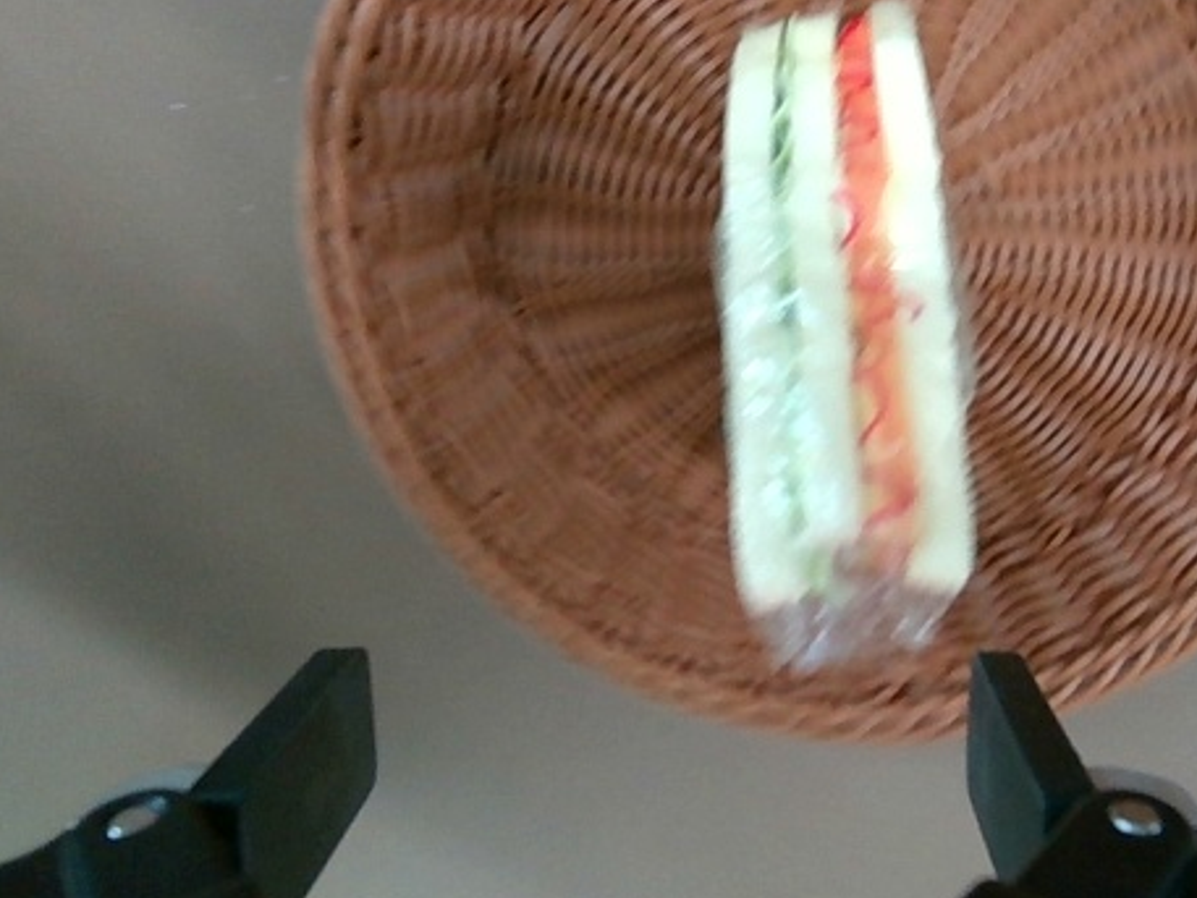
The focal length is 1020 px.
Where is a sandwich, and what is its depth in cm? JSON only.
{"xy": [849, 409], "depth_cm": 21.5}
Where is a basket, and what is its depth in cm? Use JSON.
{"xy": [436, 357], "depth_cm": 29.5}
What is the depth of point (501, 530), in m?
0.299
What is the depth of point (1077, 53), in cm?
27.8
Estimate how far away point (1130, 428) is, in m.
0.309
